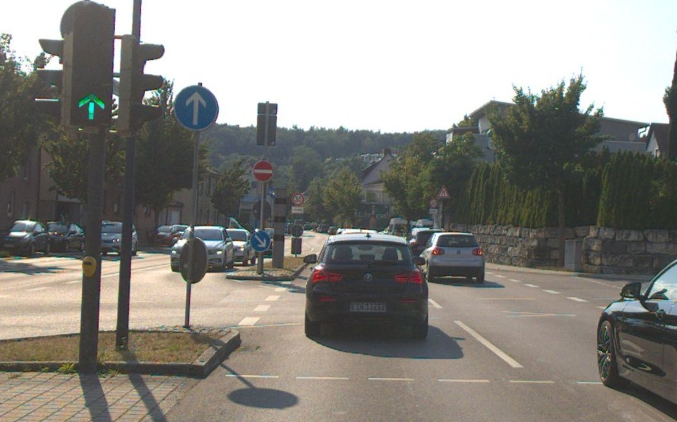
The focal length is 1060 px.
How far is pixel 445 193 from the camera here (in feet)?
217

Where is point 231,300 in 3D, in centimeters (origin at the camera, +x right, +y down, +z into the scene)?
(-220, 175, 2179)

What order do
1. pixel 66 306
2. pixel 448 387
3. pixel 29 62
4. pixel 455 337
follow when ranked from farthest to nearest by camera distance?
pixel 29 62 → pixel 66 306 → pixel 455 337 → pixel 448 387

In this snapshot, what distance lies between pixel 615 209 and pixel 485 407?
33.1 metres

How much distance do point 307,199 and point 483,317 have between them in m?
31.8

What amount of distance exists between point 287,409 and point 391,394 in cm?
120

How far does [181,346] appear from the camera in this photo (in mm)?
12090

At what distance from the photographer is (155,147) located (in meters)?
72.5

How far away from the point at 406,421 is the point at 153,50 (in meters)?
4.58

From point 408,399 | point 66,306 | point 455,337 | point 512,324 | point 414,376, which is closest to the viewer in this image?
point 408,399

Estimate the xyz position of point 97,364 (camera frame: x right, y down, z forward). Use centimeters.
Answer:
(-241, 147, 1063)

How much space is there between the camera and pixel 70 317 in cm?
1705

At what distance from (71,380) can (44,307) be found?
9377 millimetres

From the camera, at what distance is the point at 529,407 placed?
9.13 m

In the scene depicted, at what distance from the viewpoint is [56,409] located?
847cm

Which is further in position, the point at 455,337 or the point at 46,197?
the point at 46,197

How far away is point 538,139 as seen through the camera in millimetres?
43193

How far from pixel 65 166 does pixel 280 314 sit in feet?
138

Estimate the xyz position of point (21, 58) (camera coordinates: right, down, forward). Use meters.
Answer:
(-13.67, -6.29, 46.09)

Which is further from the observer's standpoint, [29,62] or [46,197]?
[46,197]

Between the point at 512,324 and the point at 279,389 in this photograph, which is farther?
the point at 512,324

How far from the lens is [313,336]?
14684 millimetres

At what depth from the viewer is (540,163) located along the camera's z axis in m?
43.2
